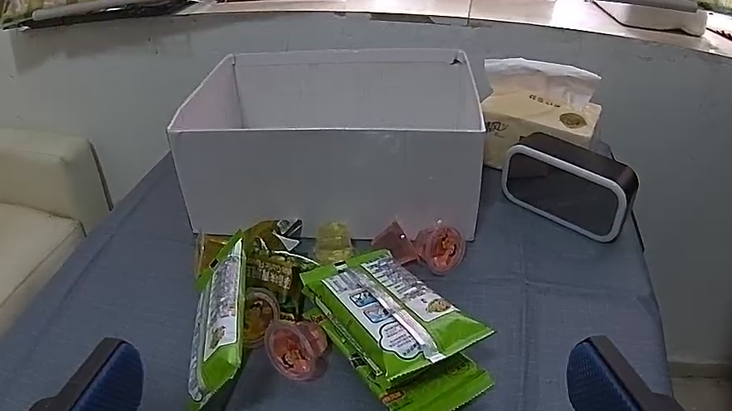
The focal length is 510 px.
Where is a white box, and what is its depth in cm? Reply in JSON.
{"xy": [366, 140], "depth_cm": 43.4}
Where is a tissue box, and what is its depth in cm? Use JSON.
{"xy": [515, 117], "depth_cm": 53.6}
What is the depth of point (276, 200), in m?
0.479
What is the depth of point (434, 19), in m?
0.692
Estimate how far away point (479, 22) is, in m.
0.677
